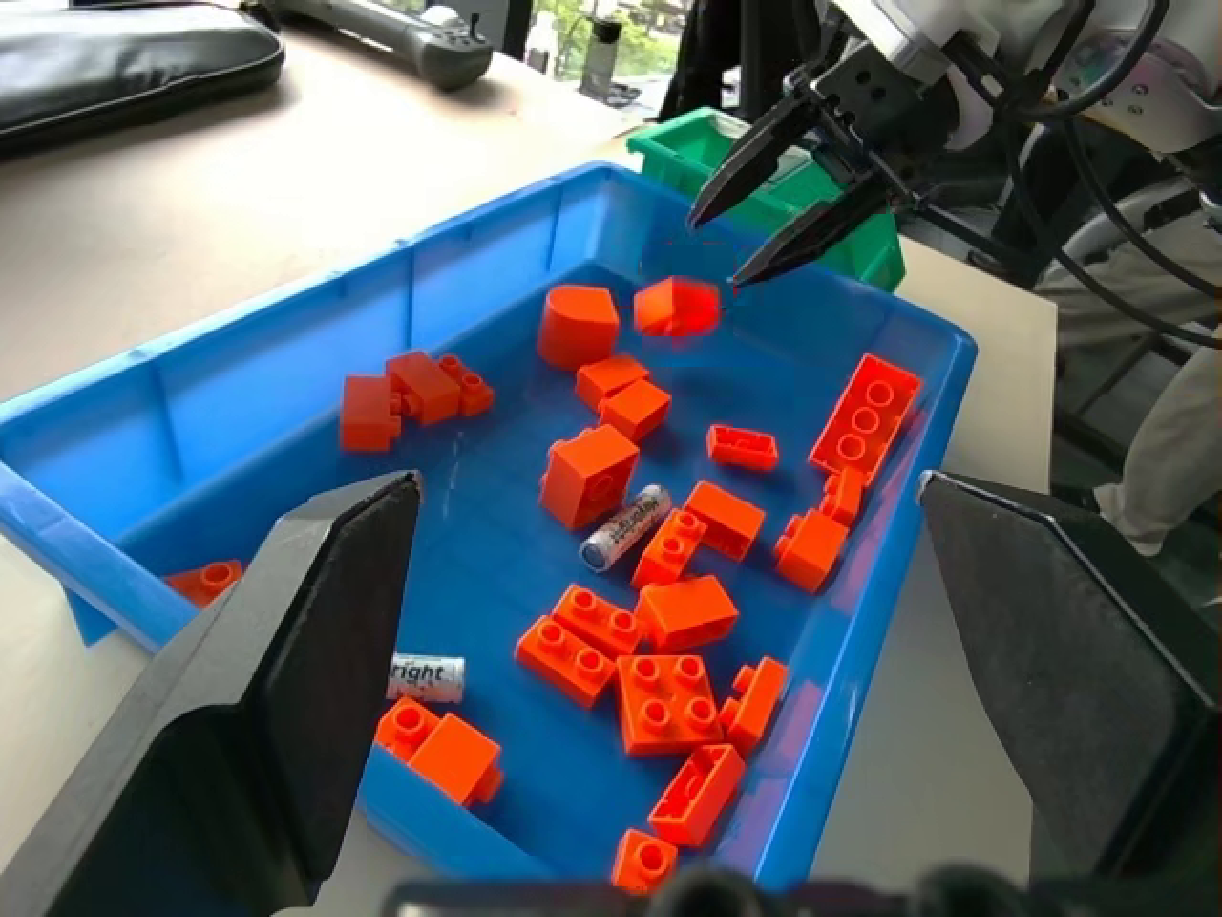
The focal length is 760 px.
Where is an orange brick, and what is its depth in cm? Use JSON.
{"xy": [732, 520], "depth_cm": 28.9}
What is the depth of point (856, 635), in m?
0.208
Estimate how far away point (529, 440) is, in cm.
31.5
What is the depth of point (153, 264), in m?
0.343
